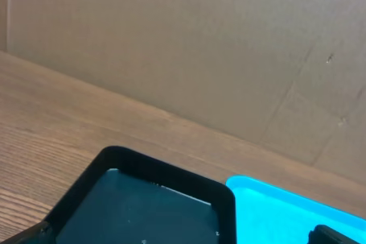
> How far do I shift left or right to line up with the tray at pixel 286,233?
It's 0.151 m right.
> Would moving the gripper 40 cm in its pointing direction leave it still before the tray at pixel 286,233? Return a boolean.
false
